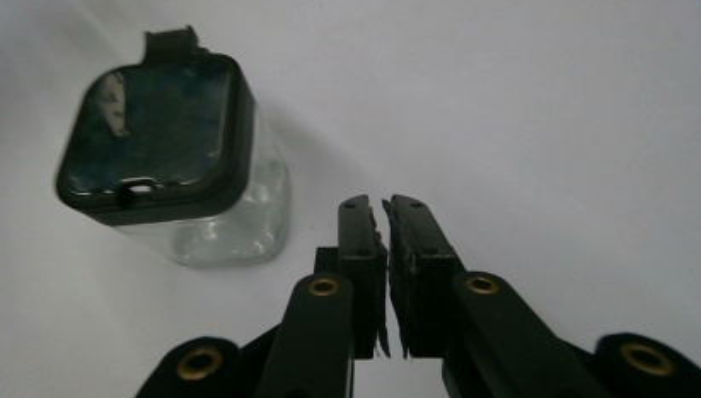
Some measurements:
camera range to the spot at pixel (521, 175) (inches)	8.6
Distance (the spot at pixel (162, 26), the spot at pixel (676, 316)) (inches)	15.9
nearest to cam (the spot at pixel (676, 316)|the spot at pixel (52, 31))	spot at pixel (676, 316)
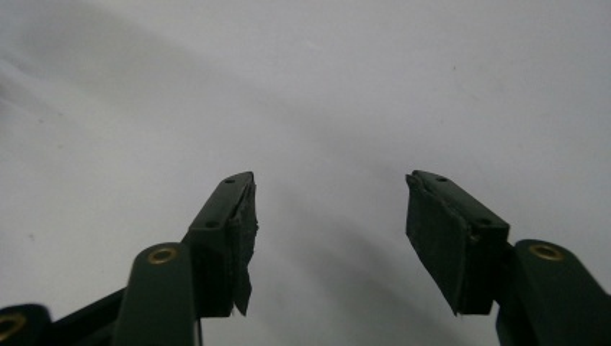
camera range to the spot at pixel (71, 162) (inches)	5.9
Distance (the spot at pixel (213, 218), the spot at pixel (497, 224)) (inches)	2.4
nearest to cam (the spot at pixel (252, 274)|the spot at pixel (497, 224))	spot at pixel (497, 224)
